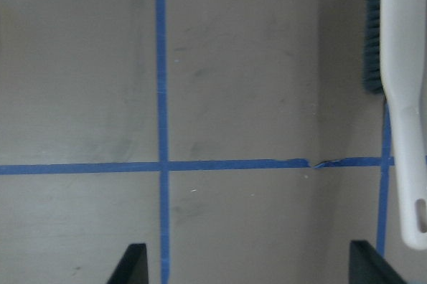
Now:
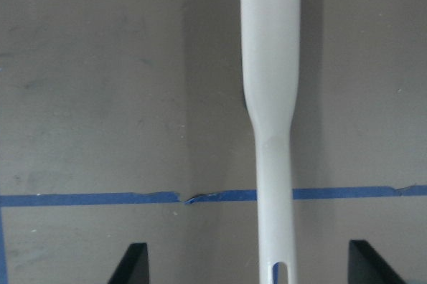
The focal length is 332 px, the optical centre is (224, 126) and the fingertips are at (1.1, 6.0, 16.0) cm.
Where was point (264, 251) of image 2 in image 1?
[406, 191]
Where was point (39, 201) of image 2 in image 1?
[200, 166]
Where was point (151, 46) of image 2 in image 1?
[293, 42]
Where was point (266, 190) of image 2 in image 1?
[405, 145]
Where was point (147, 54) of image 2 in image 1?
[289, 48]
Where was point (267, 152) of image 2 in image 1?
[404, 117]
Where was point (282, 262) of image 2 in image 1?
[422, 199]
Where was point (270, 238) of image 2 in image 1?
[411, 181]
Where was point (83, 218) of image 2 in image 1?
[233, 180]
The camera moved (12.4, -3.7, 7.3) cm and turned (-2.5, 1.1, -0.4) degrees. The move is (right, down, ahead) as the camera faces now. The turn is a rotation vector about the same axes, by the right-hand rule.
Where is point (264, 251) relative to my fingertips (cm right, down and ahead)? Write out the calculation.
Match in image 1: (406, 191)
Lens distortion: small
With the camera's turn undone = (406, 191) rotated by (2.5, -1.1, 0.4) degrees = (396, 177)
Shift in x = 396 − 264 = 132 px
Pixels from centre = 396 − 224 = 172 px
Depth = (focal length × move right − pixels from centre × move ahead) / shift = (332 × 12.4 − 172 × 7.3) / 132 = (4116.8 − 1255.6) / 132 = 2861.2 / 132 = 21.7 cm
Right of the camera = (x − centre x) × depth / focal length = (264 − 224) × 21.7 / 332 = 2.6 cm
Down from the camera = (y − centre y) × depth / focal length = (251 − 126) × 21.7 / 332 = 8.2 cm
Offset = (right, down, depth) − fingertips = (2.6, 8.2, 21.7) − (1.1, 6.0, 16.0) = (1.5, 2.2, 5.7) cm
Between the fingers? no
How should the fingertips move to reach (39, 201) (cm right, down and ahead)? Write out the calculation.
Match in image 1: (200, 166)
Lens distortion: small
With the camera's turn undone = (200, 166) rotated by (2.5, -1.1, 0.4) degrees = (193, 151)
Shift in x = 193 − 39 = 154 px
Pixels from centre = 193 − 224 = -31 px
Depth = (focal length × move right − pixels from centre × move ahead) / shift = (332 × 12.4 − (-31) × 7.3) / 154 = (4116.8 − (-226.3)) / 154 = 4343.1 / 154 = 28.2 cm
Right of the camera = (x − centre x) × depth / focal length = (39 − 224) × 28.2 / 332 = -15.7 cm
Down from the camera = (y − centre y) × depth / focal length = (201 − 126) × 28.2 / 332 = 6.4 cm
Offset = (right, down, depth) − fingertips = (-15.7, 6.4, 28.2) − (1.1, 6.0, 16.0) = (-16.8, 0.4, 12.2) cm
Between the fingers? no
